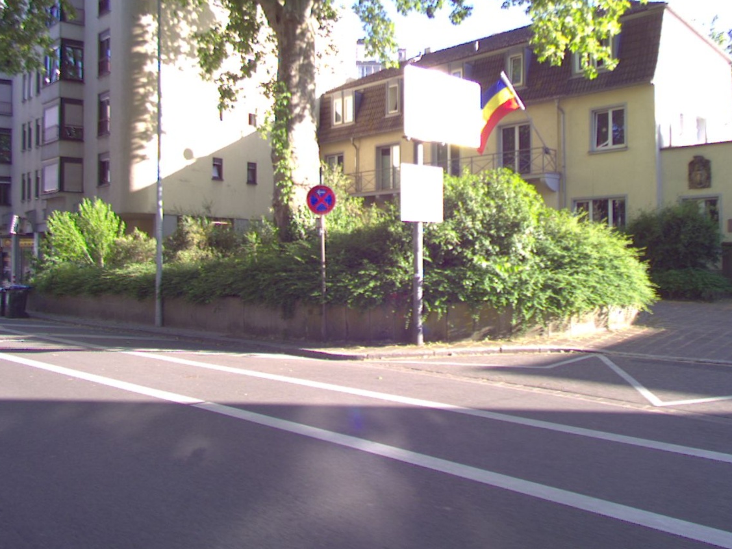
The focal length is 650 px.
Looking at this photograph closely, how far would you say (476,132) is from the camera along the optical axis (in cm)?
1250

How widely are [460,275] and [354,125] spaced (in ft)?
64.1

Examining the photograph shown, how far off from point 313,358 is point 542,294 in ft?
14.9

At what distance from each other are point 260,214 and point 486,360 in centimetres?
2212

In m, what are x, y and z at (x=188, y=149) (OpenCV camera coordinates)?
(-7.85, -5.39, 29.10)

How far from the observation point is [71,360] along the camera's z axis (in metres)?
13.5

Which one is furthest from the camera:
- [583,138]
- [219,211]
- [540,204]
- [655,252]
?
[219,211]

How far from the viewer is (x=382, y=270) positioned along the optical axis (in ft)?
44.0

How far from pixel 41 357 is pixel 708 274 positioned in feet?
58.1

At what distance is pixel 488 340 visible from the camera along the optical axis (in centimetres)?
1218

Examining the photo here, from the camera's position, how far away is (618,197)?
22961 millimetres

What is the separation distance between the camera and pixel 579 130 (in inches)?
947

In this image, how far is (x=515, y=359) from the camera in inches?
452

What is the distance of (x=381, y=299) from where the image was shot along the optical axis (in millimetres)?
12488

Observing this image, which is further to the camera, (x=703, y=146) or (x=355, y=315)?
(x=703, y=146)

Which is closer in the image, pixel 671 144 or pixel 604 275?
pixel 604 275

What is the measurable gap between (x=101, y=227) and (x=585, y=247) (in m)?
17.4

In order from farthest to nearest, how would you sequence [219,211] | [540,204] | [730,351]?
1. [219,211]
2. [540,204]
3. [730,351]

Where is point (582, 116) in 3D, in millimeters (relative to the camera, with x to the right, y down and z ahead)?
(8245, -5809, 23887)

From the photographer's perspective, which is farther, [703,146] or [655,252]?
[703,146]

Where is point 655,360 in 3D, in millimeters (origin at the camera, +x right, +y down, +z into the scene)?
(4844, 1412, 10651)

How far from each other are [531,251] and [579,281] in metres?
1.13

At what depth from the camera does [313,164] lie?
15.9 m
